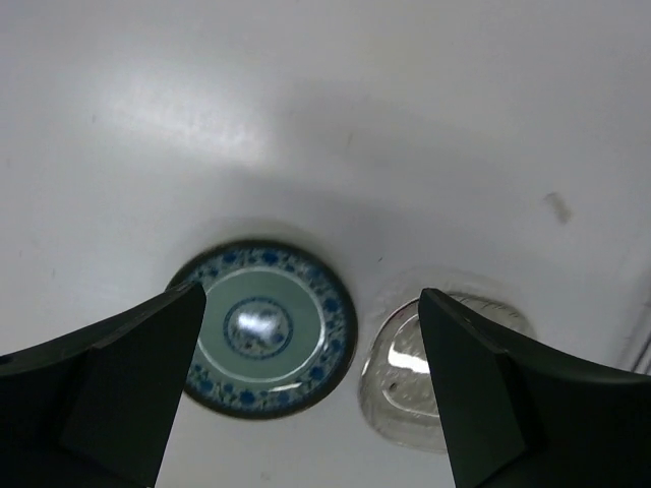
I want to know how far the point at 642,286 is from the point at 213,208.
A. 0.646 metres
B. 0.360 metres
B
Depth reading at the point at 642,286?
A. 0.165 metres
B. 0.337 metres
B
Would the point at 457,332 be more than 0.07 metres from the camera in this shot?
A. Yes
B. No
A
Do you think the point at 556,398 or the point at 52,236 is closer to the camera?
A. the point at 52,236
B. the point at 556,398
B
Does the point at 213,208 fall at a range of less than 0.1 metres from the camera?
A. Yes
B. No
B
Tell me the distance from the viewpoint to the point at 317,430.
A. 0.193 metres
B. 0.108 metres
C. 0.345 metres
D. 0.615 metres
C
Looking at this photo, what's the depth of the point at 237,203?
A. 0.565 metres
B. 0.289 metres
B
